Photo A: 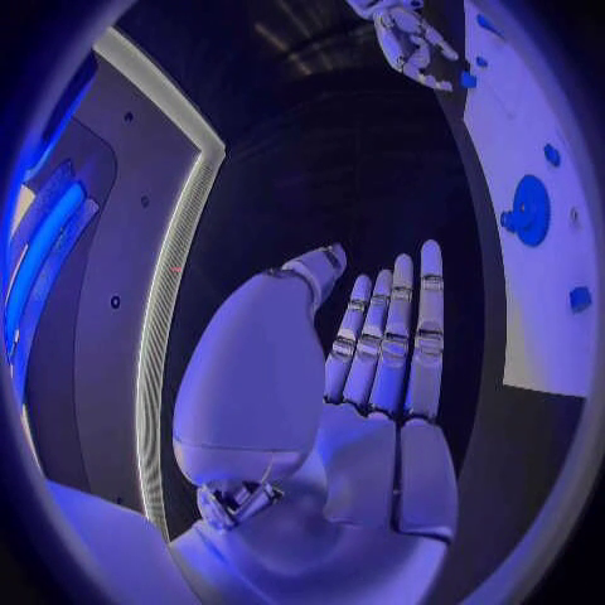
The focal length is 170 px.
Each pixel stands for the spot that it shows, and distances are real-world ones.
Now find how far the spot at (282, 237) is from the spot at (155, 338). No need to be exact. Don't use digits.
one thousand seven millimetres
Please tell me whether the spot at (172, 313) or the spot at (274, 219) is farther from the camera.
the spot at (172, 313)
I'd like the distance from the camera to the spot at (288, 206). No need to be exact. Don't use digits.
seven hundred sixty-five millimetres
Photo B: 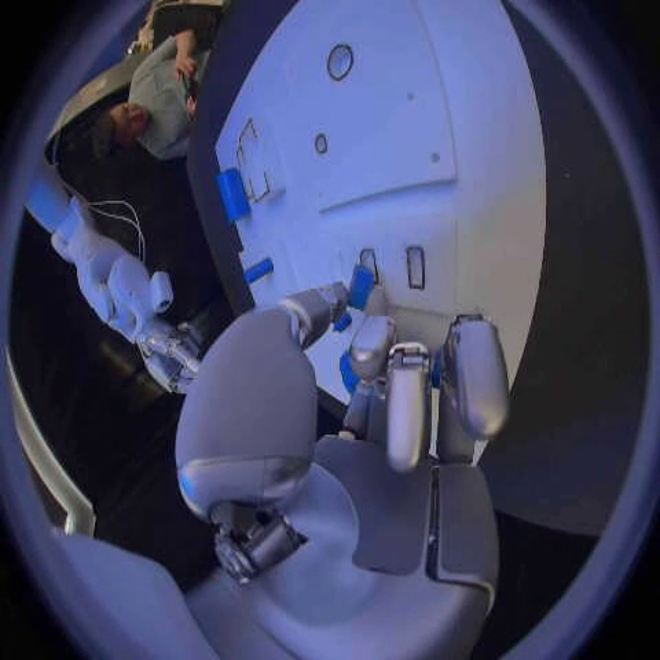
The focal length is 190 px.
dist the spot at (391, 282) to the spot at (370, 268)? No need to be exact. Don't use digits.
eighteen millimetres
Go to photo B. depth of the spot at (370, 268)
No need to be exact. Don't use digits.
one hundred thirty-six millimetres
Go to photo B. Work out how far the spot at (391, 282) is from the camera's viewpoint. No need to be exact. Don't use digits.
one hundred thirty-three millimetres
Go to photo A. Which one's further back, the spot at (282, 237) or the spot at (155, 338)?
the spot at (155, 338)
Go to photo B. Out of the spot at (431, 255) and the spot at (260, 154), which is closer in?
the spot at (431, 255)
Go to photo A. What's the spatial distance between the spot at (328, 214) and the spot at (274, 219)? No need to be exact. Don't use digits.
two hundred seventy millimetres
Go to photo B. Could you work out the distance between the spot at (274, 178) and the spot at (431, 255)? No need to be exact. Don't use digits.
one hundred fifty-five millimetres
